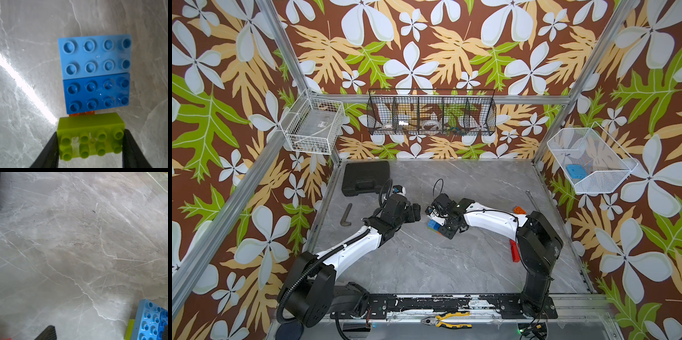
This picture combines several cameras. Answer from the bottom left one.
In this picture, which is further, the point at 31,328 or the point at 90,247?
the point at 90,247

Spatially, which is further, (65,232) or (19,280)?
(65,232)

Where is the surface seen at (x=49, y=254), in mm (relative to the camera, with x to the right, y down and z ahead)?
(-55, -2, 234)

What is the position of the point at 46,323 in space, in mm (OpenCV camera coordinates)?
(-50, 90, 198)

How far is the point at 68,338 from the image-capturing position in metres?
0.194

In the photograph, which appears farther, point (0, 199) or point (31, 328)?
point (0, 199)

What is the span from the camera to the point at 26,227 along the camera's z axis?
245 mm

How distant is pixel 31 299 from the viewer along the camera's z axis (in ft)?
0.676

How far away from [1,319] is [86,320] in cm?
11.2

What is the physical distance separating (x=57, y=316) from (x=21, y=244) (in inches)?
4.78

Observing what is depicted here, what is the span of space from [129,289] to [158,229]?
0.175 metres

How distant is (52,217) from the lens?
0.261 metres

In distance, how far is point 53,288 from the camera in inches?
8.51

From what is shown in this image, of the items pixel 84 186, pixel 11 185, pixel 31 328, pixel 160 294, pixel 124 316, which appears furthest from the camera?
pixel 84 186

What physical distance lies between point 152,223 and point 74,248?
21.1 cm

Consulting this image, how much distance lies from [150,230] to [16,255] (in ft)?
0.925

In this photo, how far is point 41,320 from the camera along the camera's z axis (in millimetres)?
198

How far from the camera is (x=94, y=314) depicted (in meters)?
0.211

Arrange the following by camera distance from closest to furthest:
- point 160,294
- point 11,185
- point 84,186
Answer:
point 160,294, point 11,185, point 84,186

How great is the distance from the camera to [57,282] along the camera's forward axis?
0.220m

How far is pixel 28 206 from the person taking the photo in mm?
260

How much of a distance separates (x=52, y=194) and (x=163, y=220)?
0.910ft

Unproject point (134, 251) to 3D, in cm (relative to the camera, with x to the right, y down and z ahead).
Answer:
(10.9, -1.0, 26.8)
